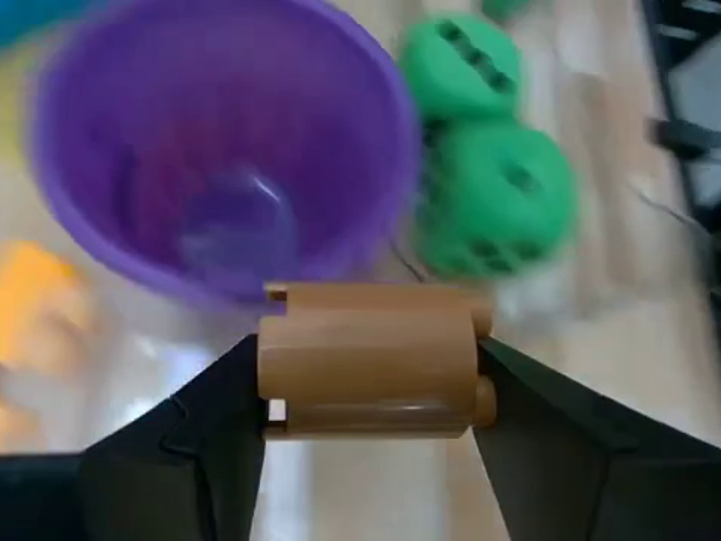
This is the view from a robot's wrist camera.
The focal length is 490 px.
does the orange brick at (14, 304) exceed 10 centimetres in distance from the camera
Reply YES or NO. Answer: YES.
depth check: the point at (606, 244) beyond the point at (221, 154)? Reply YES or NO. Answer: YES.
Please report how much more distance separates the camera from the point at (141, 179) than from the point at (111, 27). (Unit: centimetres) Answer: 5.3
Say which is more distant from the camera: the point at (711, 368) or the point at (487, 185). Answer: point at (711, 368)
What's the z-distance of the point at (625, 401) from the camera? (Unit: centimetres) Answer: 36.1
How distant is the point at (221, 154) from the orange brick at (14, 304)? (Unit: centimetres) Answer: 15.0
